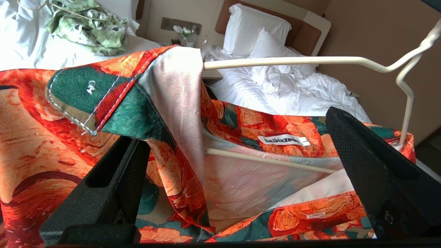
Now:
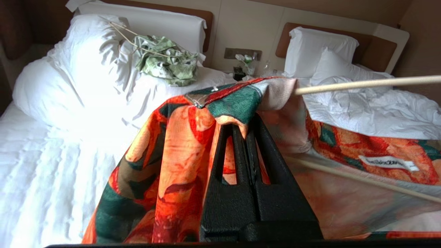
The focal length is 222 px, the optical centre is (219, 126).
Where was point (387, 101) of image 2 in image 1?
[310, 83]
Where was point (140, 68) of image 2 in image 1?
[51, 29]
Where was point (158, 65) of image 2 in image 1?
[76, 28]
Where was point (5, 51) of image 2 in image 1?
out of view
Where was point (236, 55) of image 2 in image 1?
[174, 26]
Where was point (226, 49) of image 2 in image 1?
[163, 18]
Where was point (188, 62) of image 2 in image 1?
[116, 29]
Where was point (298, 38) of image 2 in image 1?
[237, 15]
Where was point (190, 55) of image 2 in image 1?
[118, 21]
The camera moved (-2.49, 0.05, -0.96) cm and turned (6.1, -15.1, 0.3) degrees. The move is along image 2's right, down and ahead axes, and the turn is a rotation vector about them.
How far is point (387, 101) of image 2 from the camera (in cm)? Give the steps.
Same point in image 1: (310, 83)
Lens distortion: small
With the camera's turn undone = (310, 83) rotated by (-6.1, 15.1, -0.3) degrees = (386, 102)
Shift in x = 386 - 387 = -1 px, too small to triangulate
Depth by eye ≈ 141.7 cm
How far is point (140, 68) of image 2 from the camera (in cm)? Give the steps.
Same point in image 1: (51, 29)
Lens distortion: small
With the camera's turn undone = (51, 29) rotated by (-6.1, 15.1, -0.3) degrees = (133, 68)
Shift in x = 133 - 140 = -7 px, too small to triangulate
Depth by eye ≈ 86.6 cm
